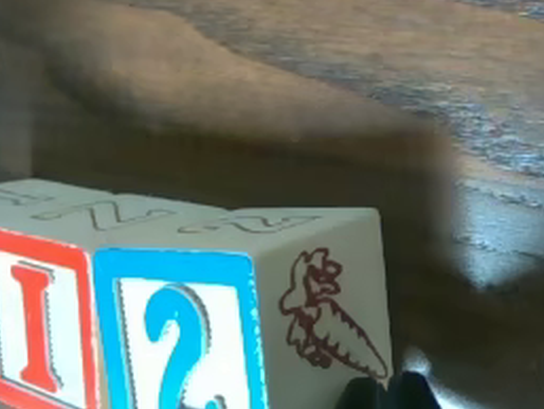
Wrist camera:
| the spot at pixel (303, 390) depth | 9 centimetres |
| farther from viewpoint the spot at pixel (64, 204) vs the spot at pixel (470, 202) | the spot at pixel (64, 204) |
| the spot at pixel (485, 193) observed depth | 9 centimetres |
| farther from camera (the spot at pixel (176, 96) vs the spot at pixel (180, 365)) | the spot at pixel (176, 96) |
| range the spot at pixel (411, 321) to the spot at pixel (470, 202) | 2 centimetres |
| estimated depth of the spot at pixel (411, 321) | 10 centimetres |
